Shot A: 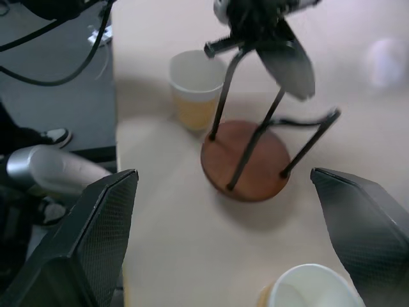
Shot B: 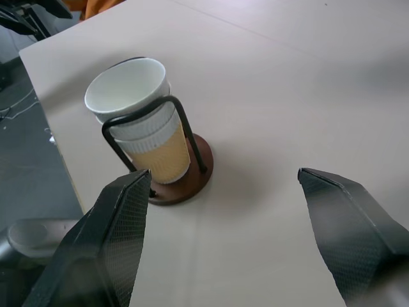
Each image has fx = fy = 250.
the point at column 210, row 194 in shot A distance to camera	0.31 metres
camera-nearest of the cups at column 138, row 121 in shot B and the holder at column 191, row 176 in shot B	the cups
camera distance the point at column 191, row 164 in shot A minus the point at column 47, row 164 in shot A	-0.08 metres
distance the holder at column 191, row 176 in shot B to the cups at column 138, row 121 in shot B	0.11 metres
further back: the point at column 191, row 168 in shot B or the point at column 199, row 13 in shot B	the point at column 199, row 13 in shot B
